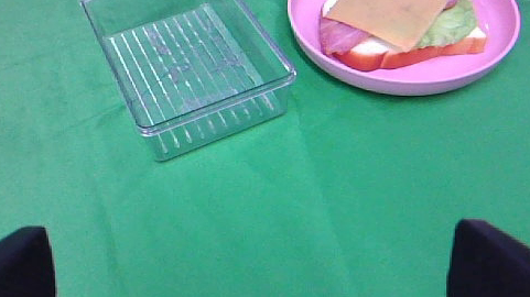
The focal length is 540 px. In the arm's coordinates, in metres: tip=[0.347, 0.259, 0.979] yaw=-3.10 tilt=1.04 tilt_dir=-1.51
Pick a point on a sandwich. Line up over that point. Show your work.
Sandwich: at (400, 17)
Going straight down, the gripper lands: below the image
Gap right in the image ≈ 0.135 m
Gap up in the image ≈ 0.336 m
Image right, in the arm's axes = (cos(yaw), sin(yaw)) = (cos(-3.10), sin(-3.10)) = (-0.999, -0.042)
Image up, in the arm's axes = (-sin(yaw), cos(yaw)) = (0.042, -0.999)
Move = gap right × image right + gap up × image up = 0.135 × (-0.999, -0.042) + 0.336 × (0.042, -0.999) = (-0.121, -0.341) m
Goal = tip + move = (0.347, 0.259) + (-0.121, -0.341) = (0.226, -0.082) m
Length of the move = √((-0.121)² + (-0.341)²) = 0.362 m
Already lined up (within 0.02 m)? 0.362 ≥ 0.02, so no
